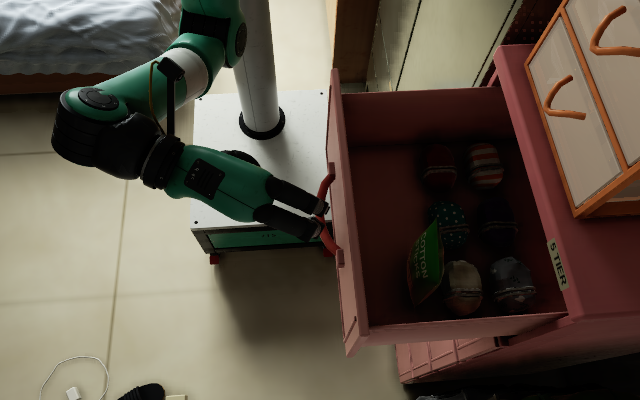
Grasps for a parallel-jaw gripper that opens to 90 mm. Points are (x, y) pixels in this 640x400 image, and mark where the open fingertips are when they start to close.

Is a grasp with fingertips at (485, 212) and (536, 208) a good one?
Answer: No

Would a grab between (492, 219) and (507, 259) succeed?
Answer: No

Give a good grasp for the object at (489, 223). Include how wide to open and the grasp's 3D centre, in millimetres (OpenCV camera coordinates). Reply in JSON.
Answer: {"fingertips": [[470, 227], [517, 220]], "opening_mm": 83, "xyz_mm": [289, 40, 782]}

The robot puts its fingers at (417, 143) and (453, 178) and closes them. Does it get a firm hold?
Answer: No

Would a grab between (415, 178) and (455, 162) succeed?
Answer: Yes

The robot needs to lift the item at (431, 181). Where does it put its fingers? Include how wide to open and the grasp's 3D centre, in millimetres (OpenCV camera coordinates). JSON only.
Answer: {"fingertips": [[413, 171], [457, 170]], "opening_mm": 78, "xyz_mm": [202, -50, 821]}

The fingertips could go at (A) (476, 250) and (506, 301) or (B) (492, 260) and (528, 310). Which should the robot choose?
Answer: B

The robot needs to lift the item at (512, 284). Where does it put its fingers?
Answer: [[482, 285], [536, 284]]

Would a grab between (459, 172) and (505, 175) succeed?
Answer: Yes

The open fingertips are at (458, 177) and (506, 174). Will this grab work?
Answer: Yes

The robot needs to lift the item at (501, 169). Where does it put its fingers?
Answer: [[456, 165], [507, 172]]

